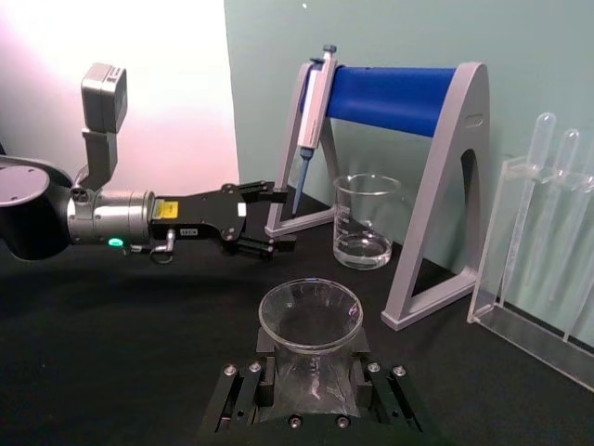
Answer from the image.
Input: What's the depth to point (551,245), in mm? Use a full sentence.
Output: The depth of point (551,245) is 386 millimetres.
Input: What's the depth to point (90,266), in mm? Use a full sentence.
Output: The depth of point (90,266) is 536 millimetres.
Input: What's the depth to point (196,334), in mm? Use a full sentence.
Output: The depth of point (196,334) is 399 millimetres.
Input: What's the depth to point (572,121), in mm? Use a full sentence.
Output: The depth of point (572,121) is 350 millimetres.
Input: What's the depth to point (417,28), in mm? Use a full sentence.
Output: The depth of point (417,28) is 474 millimetres.
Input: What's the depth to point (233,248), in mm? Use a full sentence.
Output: The depth of point (233,248) is 372 millimetres.
